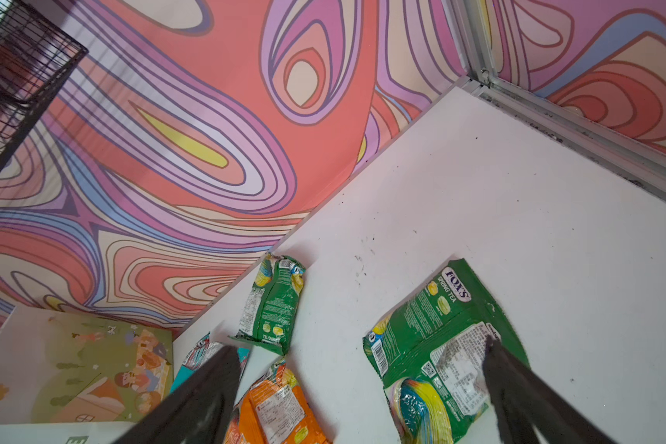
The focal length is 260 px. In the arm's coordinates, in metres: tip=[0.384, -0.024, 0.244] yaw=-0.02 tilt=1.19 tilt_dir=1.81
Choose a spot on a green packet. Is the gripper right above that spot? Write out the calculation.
Green packet: at (425, 346)
Going straight down, the gripper lands at: (491, 400)
Offset right in the picture ≈ -0.048 m
Offset up in the picture ≈ 0.044 m
Picture right, in the arm's axes = (cos(yaw), sin(yaw)) = (cos(-0.02), sin(-0.02)) = (1.000, -0.020)
Picture up, in the arm's axes = (-sin(yaw), cos(yaw)) = (0.020, 1.000)
Move = offset right · picture right + offset up · picture up = -0.048 · (1.000, -0.020) + 0.044 · (0.020, 1.000) = (-0.047, 0.045) m
Goal = tip + move = (0.384, -0.024) + (-0.047, 0.045) = (0.337, 0.021) m
Length of the move = √((-0.047)² + 0.045²) = 0.065 m
Lined up (within 0.02 m)? 0.065 ≥ 0.02, so no
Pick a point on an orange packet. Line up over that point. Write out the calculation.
Orange packet: at (272, 417)
Going straight down, the gripper lands at: (491, 400)
Offset right in the picture ≈ -0.268 m
Offset up in the picture ≈ -0.013 m
Picture right, in the arm's axes = (cos(yaw), sin(yaw)) = (cos(-0.02), sin(-0.02)) = (1.000, -0.020)
Picture up, in the arm's axes = (-sin(yaw), cos(yaw)) = (0.020, 1.000)
Move = offset right · picture right + offset up · picture up = -0.268 · (1.000, -0.020) + (-0.013) · (0.020, 1.000) = (-0.268, -0.008) m
Goal = tip + move = (0.384, -0.024) + (-0.268, -0.008) = (0.116, -0.032) m
Length of the move = √((-0.268)² + (-0.008)²) = 0.268 m
Lined up before moving (within 0.02 m)? 0.268 ≥ 0.02, so no
